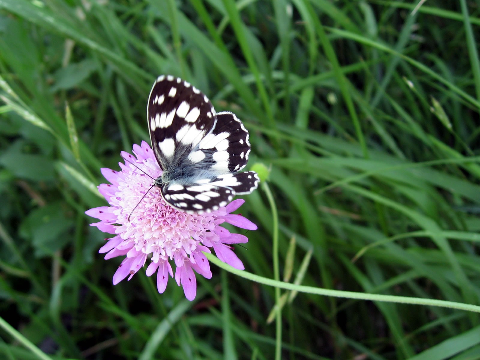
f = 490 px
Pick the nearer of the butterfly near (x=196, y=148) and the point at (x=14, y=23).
The butterfly near (x=196, y=148)
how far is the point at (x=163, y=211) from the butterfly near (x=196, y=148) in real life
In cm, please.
1.9 cm
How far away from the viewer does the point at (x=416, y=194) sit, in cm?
13.8 cm
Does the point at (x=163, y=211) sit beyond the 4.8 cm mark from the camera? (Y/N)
Y
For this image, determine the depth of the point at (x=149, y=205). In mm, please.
112 mm
